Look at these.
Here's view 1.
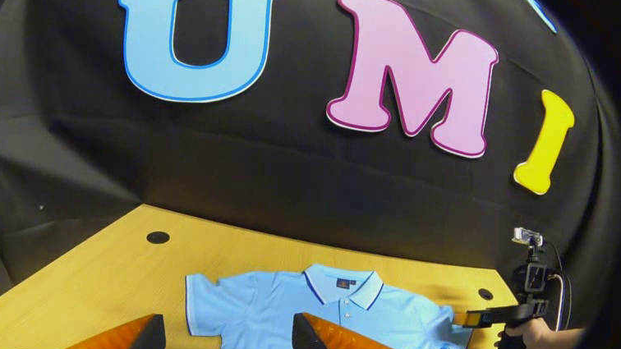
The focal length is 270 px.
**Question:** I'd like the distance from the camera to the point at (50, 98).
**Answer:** Close to 39.2 centimetres.

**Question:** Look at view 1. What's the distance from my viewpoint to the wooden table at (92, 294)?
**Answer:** Looks like 26.6 centimetres.

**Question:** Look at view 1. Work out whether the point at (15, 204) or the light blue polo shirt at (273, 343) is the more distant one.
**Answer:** The point at (15, 204) sits farther back.

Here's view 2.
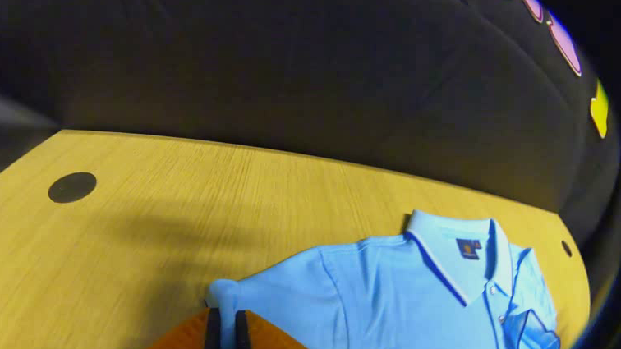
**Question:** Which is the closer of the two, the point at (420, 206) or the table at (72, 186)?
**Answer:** The table at (72, 186), it seems.

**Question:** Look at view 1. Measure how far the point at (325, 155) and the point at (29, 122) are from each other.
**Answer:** roughly 70.5 centimetres

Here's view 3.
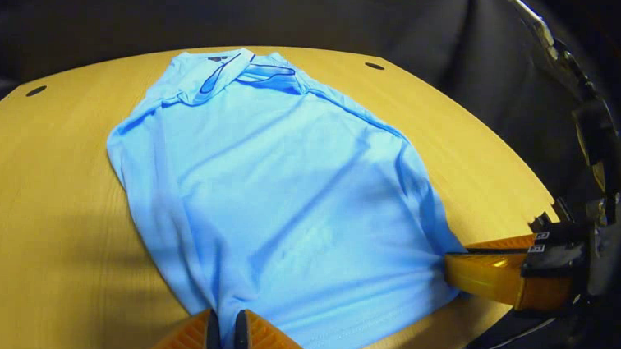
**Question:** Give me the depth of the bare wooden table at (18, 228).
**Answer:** About 11.3 centimetres.

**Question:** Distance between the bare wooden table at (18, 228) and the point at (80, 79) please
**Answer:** ~43.8 centimetres

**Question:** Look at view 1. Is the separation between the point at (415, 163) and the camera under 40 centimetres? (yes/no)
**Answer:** no

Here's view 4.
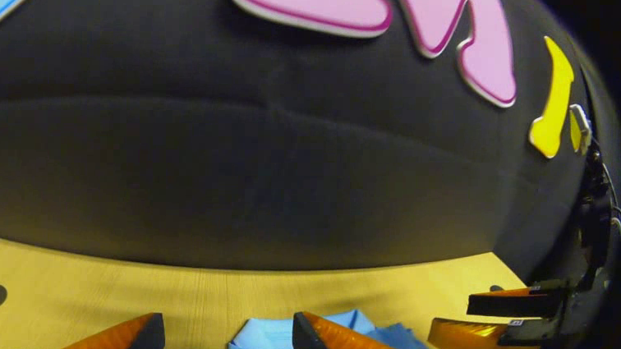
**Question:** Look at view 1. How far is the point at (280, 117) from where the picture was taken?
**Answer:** About 45.2 centimetres from the camera.

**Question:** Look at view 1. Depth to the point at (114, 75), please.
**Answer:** Close to 39.5 centimetres.

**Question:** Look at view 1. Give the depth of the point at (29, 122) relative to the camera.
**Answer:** 35.5 centimetres.

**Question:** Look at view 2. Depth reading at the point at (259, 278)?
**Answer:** Maybe 16.4 centimetres.

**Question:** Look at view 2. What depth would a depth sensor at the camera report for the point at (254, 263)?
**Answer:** It's 17.5 centimetres away.

